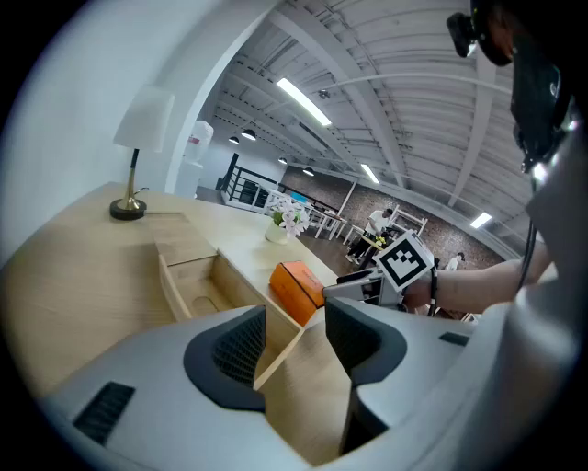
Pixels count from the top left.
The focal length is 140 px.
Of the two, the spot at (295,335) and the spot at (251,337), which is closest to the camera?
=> The spot at (251,337)
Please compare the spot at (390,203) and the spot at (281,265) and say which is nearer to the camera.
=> The spot at (281,265)
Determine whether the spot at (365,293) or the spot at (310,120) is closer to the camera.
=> The spot at (365,293)
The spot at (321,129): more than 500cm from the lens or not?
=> Nope
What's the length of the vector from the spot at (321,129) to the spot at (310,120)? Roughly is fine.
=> About 37cm
